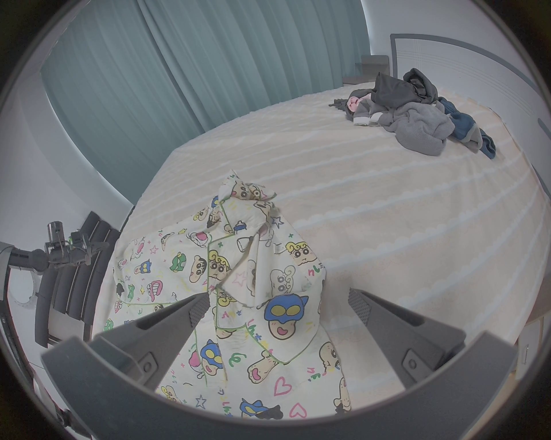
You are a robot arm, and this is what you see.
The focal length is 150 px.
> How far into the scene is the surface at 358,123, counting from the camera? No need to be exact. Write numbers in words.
forty centimetres
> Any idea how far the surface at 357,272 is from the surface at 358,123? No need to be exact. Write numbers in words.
forty-seven centimetres
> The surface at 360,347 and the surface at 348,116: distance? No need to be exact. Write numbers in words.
sixty-three centimetres
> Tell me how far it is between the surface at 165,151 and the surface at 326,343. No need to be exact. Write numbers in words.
one hundred ninety-one centimetres
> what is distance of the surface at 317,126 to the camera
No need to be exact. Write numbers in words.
forty-six centimetres
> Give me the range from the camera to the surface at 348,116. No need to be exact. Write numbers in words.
forty-four centimetres
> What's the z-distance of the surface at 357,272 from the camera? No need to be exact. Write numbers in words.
eighteen centimetres
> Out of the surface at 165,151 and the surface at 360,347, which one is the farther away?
the surface at 165,151
